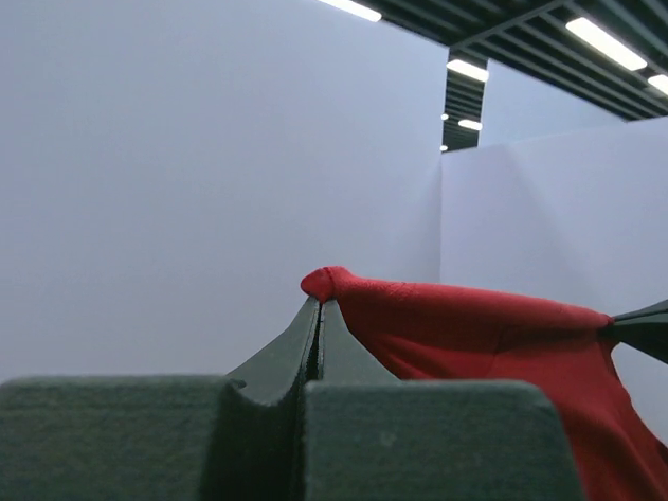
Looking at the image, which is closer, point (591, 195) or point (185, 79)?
point (185, 79)

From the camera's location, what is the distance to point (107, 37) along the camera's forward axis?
25.36 inches

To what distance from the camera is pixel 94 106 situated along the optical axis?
2.109ft

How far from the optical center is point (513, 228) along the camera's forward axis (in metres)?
0.99

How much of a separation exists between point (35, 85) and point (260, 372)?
0.71 meters

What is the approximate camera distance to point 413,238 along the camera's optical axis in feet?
3.50

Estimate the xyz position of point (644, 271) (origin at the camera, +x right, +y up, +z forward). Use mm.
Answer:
(615, -42, 806)

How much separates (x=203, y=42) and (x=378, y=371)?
788 mm

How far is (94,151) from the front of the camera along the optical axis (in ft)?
2.13

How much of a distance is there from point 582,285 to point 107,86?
38.62 inches

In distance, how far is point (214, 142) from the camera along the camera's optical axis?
0.76 m

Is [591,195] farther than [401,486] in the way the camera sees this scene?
Yes

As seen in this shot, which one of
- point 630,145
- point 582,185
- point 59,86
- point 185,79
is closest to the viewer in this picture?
point 59,86

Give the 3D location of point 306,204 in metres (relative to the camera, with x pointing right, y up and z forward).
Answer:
(-0.058, 0.096, 0.878)

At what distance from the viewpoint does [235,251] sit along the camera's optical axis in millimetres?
797

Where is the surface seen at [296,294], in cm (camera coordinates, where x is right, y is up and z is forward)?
(-7.9, -9.5, 88.3)

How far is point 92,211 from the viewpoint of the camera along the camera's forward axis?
2.147ft

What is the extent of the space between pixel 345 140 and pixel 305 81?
15.0 cm

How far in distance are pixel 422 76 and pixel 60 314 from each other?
922 mm

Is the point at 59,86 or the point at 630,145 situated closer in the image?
the point at 59,86

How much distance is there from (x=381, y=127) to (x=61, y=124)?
636 millimetres

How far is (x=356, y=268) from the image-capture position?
38.13 inches

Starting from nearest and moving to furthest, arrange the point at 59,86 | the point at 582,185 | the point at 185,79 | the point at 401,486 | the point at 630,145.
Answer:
1. the point at 401,486
2. the point at 59,86
3. the point at 185,79
4. the point at 630,145
5. the point at 582,185
